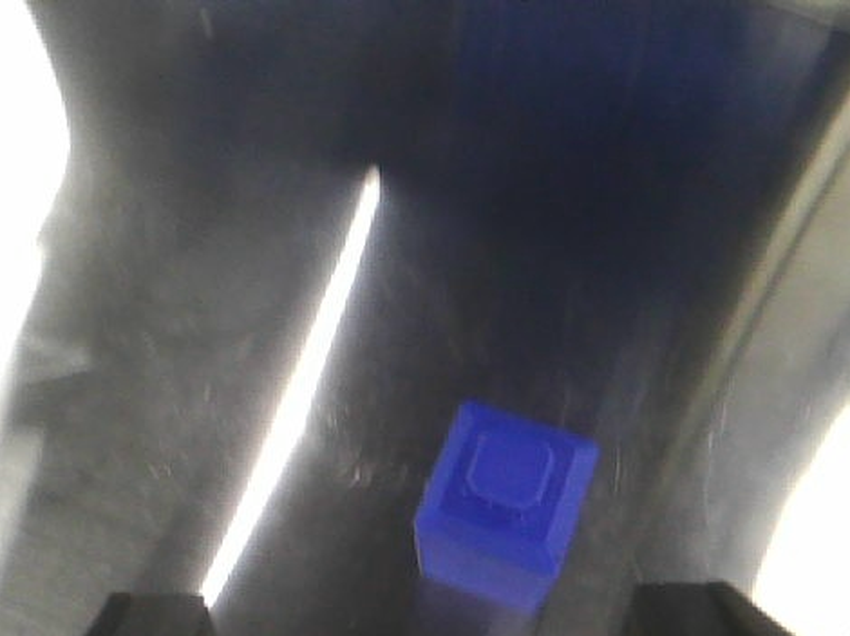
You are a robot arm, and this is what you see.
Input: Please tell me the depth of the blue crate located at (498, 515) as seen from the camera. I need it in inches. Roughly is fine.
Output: 10 inches.
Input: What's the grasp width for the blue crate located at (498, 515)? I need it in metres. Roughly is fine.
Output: 0.05 metres.
